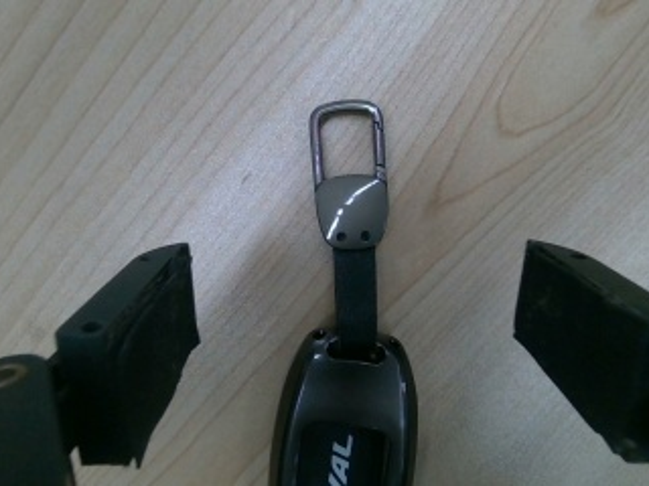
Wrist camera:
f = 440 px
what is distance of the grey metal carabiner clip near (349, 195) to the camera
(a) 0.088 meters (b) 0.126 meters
b
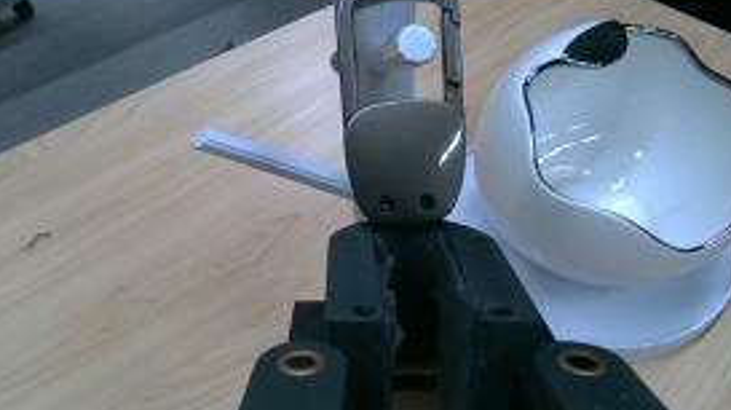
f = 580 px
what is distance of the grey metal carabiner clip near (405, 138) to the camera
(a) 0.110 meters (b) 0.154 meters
a
